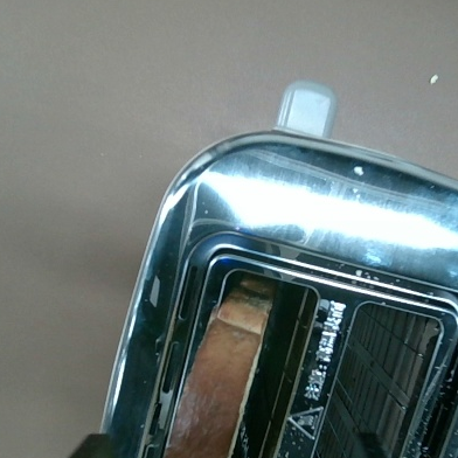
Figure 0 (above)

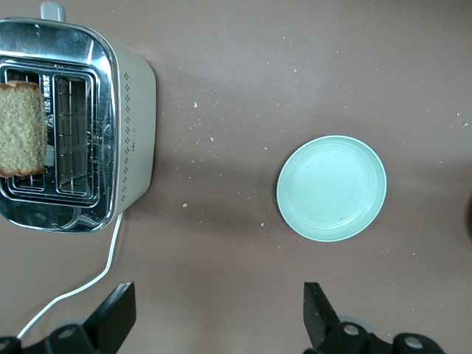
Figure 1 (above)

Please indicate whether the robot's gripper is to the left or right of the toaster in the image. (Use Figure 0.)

Left.

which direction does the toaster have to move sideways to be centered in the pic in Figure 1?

Right.

